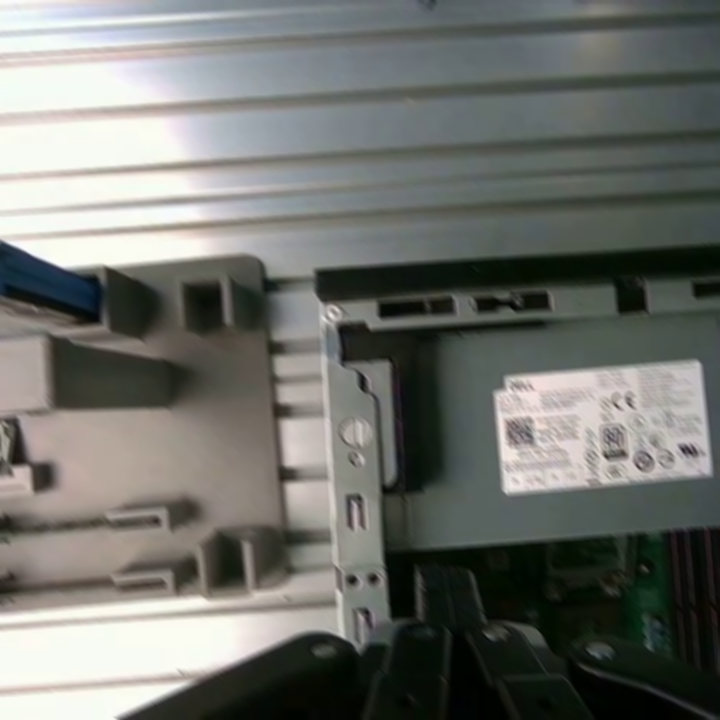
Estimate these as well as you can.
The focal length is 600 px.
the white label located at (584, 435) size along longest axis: 7.7 cm
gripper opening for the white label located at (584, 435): 4.2 cm
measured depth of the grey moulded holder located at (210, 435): 36.5 cm
